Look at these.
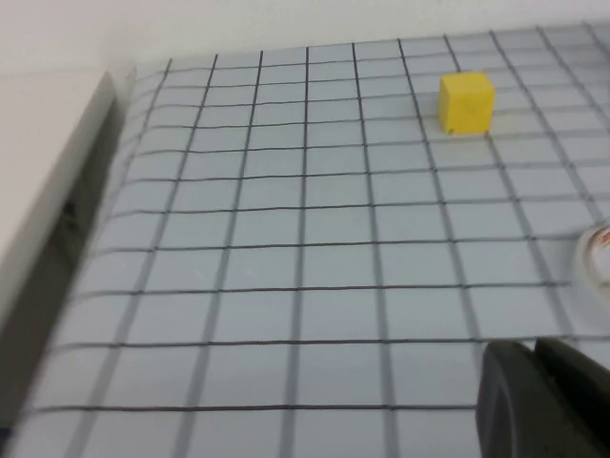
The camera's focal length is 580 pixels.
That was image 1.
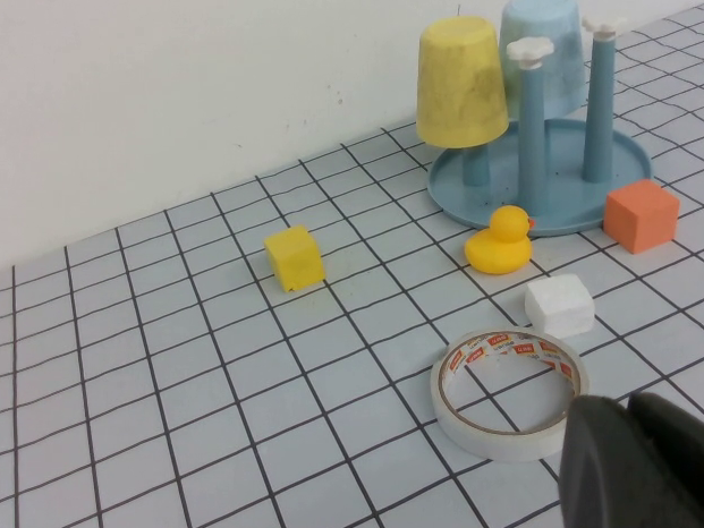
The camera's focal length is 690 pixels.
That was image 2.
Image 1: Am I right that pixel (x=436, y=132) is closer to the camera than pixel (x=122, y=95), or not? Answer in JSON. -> {"value": true}
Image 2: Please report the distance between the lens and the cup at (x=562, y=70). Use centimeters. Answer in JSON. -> {"value_cm": 52.8}
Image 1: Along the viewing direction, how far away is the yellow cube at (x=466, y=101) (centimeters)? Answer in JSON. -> {"value_cm": 44.9}
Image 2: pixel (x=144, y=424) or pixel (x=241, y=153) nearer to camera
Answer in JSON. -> {"value": "pixel (x=144, y=424)"}
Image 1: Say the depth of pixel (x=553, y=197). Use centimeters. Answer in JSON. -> {"value_cm": 39.6}
